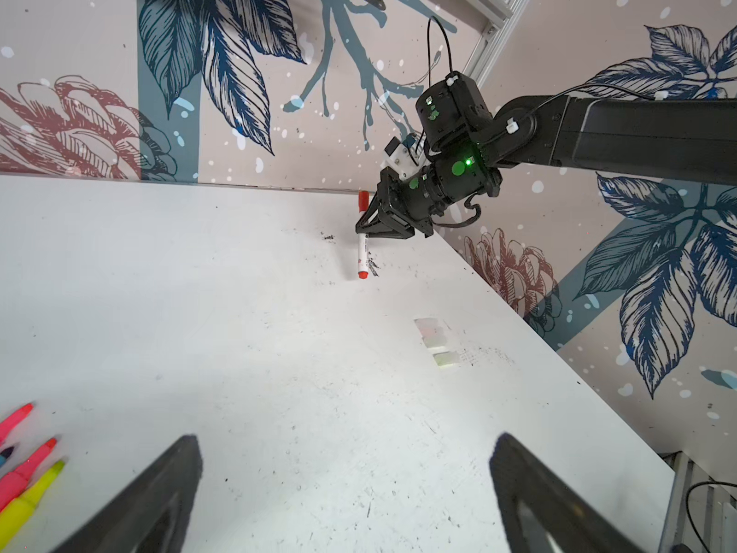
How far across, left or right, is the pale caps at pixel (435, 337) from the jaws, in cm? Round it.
15 centimeters right, approximately.
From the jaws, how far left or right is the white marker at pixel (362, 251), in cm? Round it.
Just about 4 centimeters right.
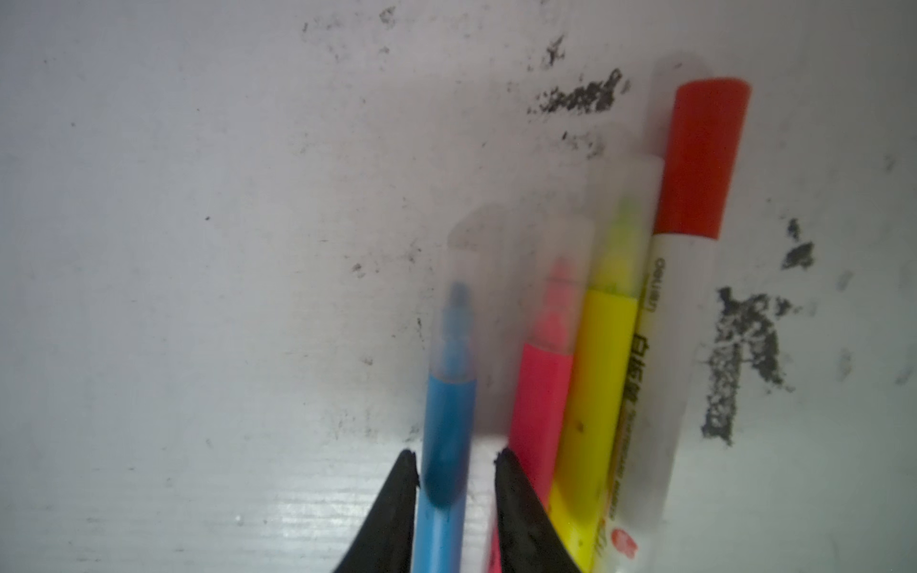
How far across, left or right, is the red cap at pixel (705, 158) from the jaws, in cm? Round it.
7 centimeters right, approximately.
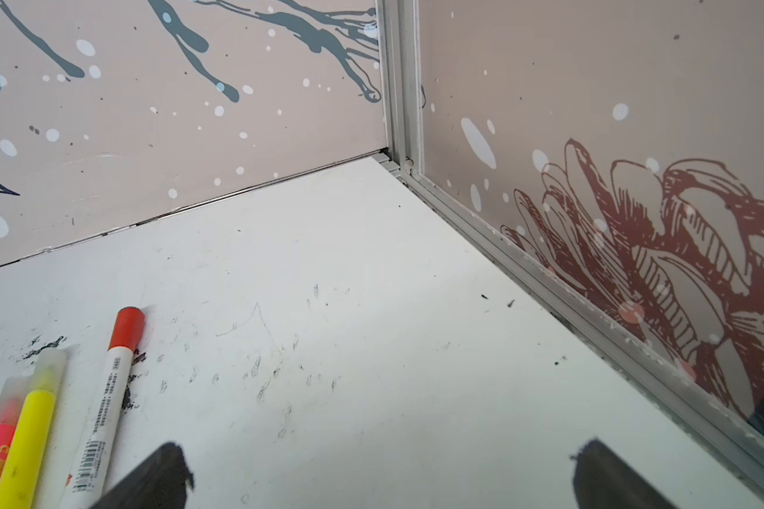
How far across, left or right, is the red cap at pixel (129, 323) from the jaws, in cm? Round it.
18 centimeters left, approximately.
